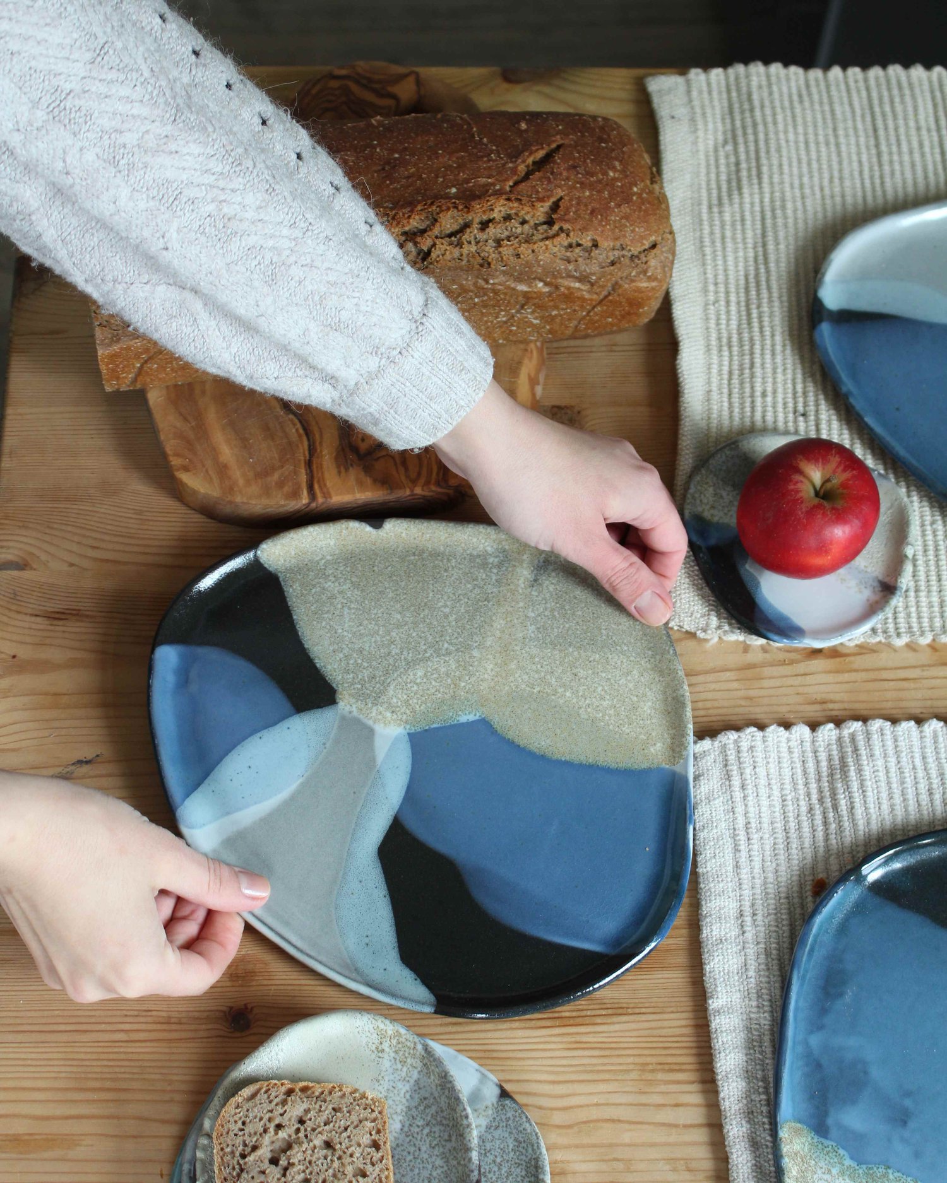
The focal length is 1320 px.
Taking depth into account, the red apple at (x=807, y=509) and the olive wood cutting board at (x=285, y=435) are 268 millimeters apart.
The scene depth at the spot at pixel (x=137, y=301) is 542 millimeters.
As the crow flies, the small round dish at (x=784, y=593) to the loaf of bread at (x=492, y=225) is 236 millimeters.
From where the picture was taken, the small round dish at (x=784, y=593) is about 674 millimeters away.
The scene depth at the spot at pixel (x=771, y=745) is 662 millimeters.
The distance between the lens and the olive wood cutting board at (x=285, y=435) is 689 millimeters.
